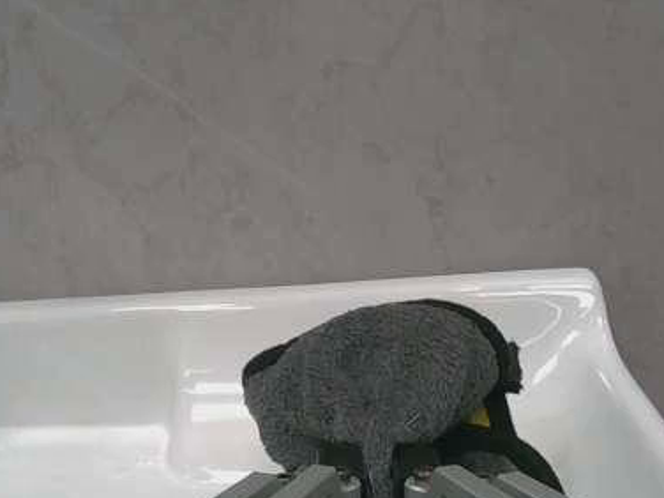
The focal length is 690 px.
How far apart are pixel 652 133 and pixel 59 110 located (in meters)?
0.30

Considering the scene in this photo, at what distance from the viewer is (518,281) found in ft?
1.18

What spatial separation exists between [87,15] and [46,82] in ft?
0.13

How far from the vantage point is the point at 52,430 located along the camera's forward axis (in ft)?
1.25

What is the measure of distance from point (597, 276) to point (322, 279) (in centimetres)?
14.9

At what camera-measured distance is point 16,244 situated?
1.274 feet

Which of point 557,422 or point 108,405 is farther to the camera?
point 108,405

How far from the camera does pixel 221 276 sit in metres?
0.38

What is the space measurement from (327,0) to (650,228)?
20.2cm

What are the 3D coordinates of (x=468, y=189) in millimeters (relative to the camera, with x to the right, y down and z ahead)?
(71, -30, 362)

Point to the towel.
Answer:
(375, 375)

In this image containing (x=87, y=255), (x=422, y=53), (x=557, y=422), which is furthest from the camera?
(x=87, y=255)

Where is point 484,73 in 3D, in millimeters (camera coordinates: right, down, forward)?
(75, -87, 347)

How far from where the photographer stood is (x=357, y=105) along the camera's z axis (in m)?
0.36

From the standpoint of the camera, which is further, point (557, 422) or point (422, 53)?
point (422, 53)

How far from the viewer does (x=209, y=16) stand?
35.1cm

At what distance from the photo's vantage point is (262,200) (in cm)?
37.1

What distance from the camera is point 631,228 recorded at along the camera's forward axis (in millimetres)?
361
